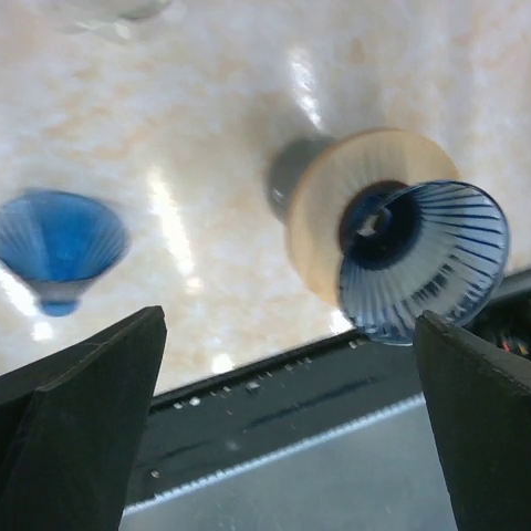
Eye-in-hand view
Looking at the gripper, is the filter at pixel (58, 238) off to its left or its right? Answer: left
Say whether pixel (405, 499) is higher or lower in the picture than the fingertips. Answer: lower
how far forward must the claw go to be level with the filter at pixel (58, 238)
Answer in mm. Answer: 160 millimeters
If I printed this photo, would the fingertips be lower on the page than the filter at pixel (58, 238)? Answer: yes
